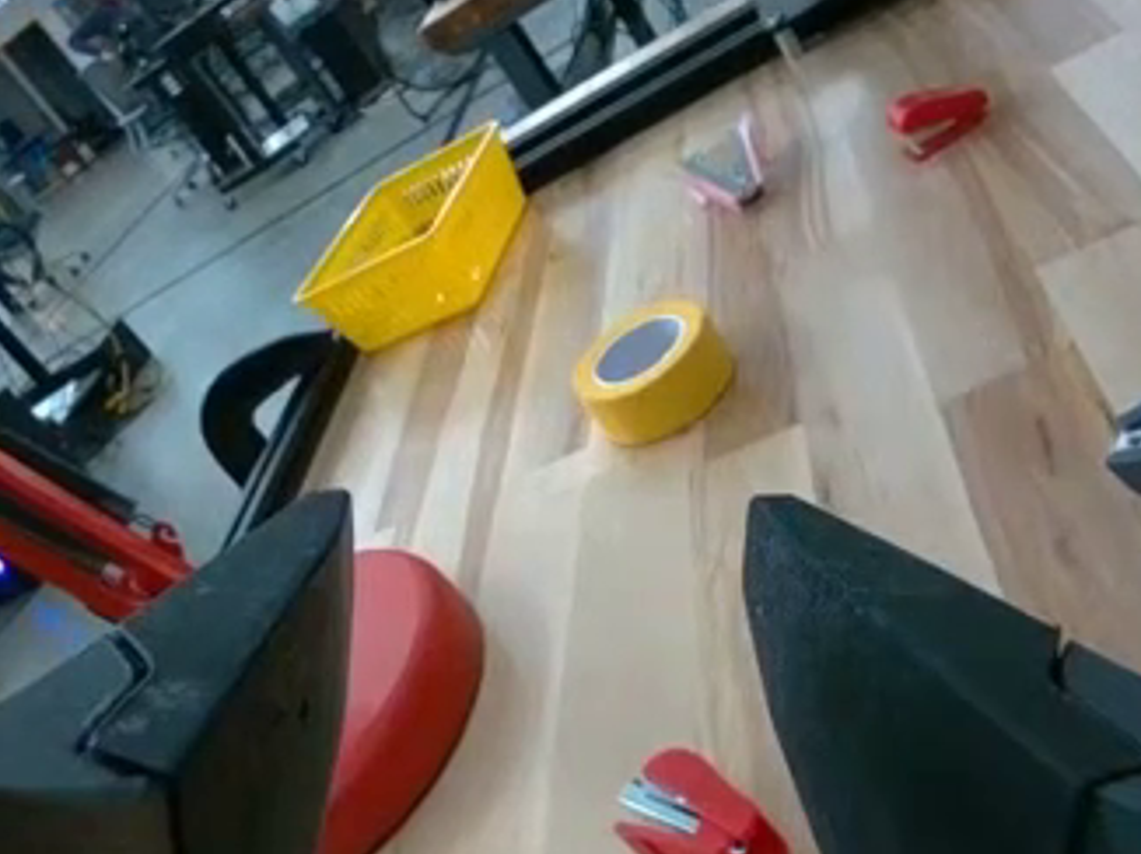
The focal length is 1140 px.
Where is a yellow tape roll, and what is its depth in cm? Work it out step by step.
Position in the image: (656, 369)
Opposite edges: (594, 414), (716, 333)
Size in the image = sqrt((716 - 594)**2 + (414 - 333)**2) = 146 px
Real size ~ 5.7 cm
Distance = focal length * real size / size in the image = 1140 * 5.7 / 146 = 44.5 cm
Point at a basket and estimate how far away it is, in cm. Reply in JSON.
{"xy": [407, 267], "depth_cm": 66.4}
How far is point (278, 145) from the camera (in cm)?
515.5
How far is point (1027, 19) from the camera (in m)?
0.536
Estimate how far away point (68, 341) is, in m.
4.604
